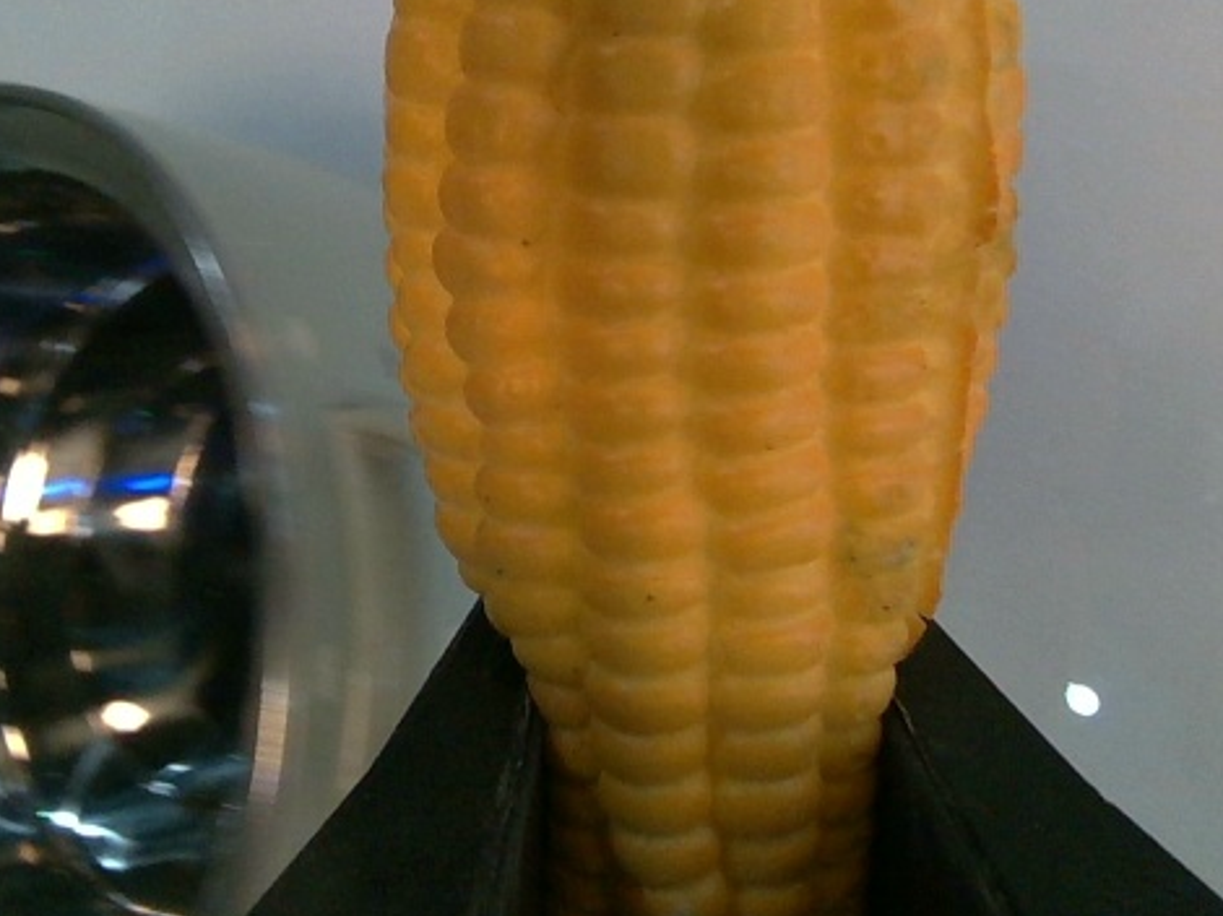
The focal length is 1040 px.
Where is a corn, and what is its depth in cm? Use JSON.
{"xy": [709, 79], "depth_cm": 6.4}
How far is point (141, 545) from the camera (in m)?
0.333
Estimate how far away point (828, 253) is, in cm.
6.6
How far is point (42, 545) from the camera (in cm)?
33.4
